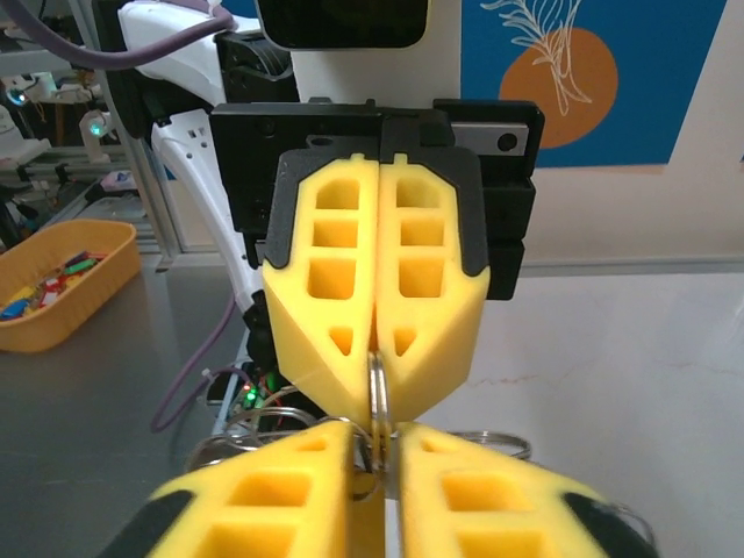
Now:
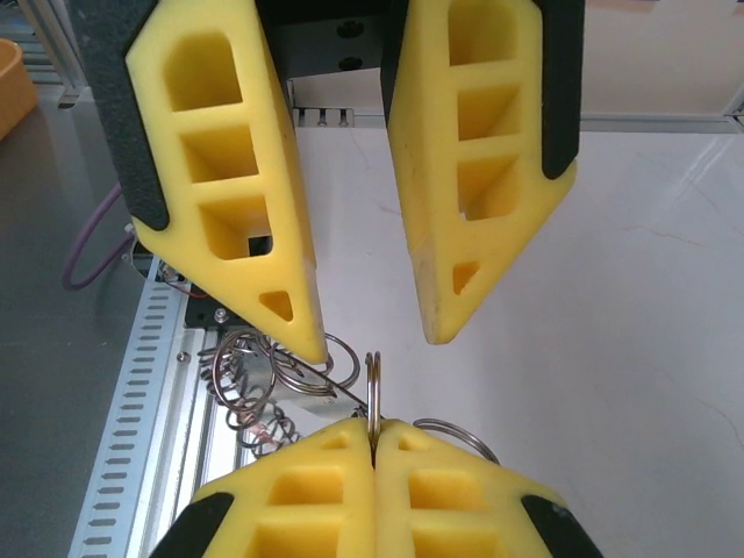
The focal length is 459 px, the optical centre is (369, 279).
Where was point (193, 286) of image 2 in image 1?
[260, 426]
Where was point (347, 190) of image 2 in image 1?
hidden
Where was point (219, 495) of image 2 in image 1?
on the gripper
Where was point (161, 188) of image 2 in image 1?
moved
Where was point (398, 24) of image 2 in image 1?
moved
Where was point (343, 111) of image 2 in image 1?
hidden
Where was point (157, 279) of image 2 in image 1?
[227, 419]
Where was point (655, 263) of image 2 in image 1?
[717, 400]
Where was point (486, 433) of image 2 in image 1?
out of view
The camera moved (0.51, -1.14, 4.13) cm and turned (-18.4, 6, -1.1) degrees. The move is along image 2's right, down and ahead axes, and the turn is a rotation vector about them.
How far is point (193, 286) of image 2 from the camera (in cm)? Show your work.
Same point in image 1: (260, 426)
Lens distortion: small
With the camera's turn undone = (260, 426) rotated by (18.4, -6, 1.1) degrees = (213, 273)
Disparity in x = 213 − 193 = 20 px
Pixels from centre = 213 − 369 = -156 px
Depth = (focal length × move right − pixels from centre × move ahead) / disparity = (459 × 0.51 − (-156) × 4.13) / 20 = (234.09 − (-644.28)) / 20 = 878.37 / 20 = 43.9 cm
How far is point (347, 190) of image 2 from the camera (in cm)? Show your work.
Same point in image 1: hidden, so can't triangulate
Depth ≈ 54.6 cm
